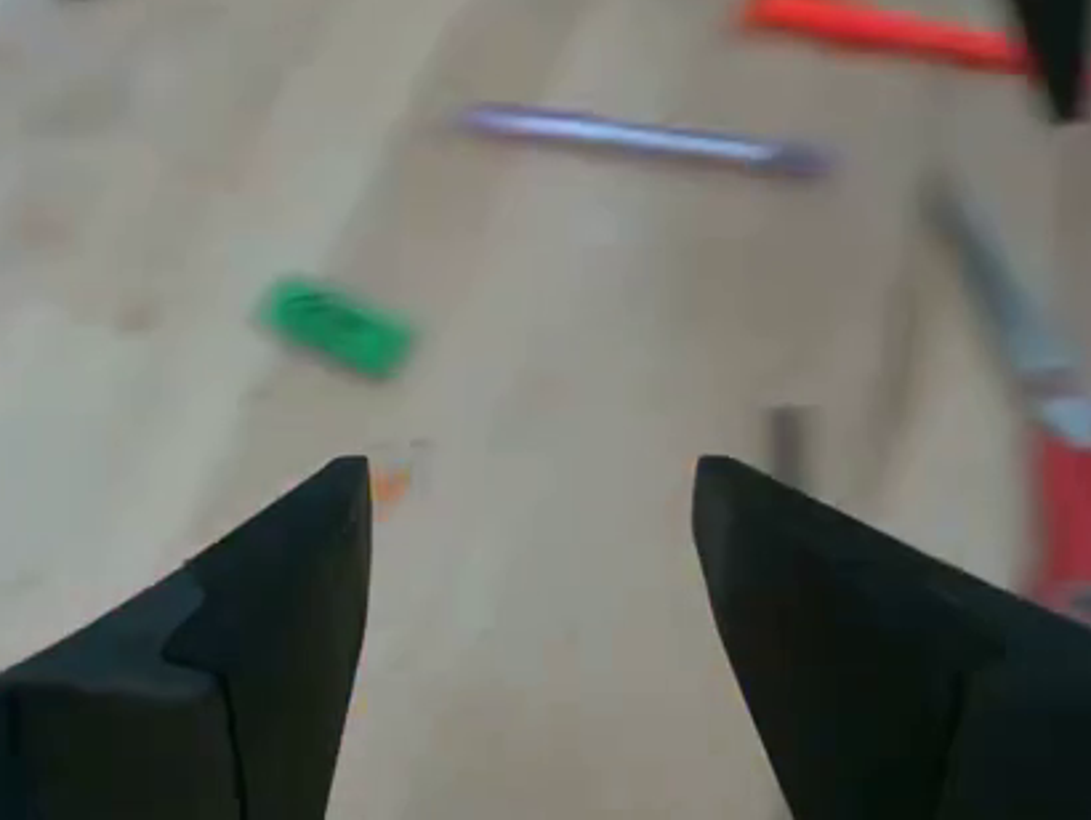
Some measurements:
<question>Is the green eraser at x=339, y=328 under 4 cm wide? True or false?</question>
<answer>true</answer>
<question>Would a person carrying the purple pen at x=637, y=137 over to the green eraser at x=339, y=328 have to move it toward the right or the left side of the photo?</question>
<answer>left</answer>
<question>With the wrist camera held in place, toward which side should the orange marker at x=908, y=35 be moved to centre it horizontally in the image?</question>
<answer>left</answer>
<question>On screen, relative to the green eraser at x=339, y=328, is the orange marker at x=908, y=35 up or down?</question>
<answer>up</answer>
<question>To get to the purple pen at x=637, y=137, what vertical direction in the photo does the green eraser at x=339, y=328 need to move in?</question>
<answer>up</answer>
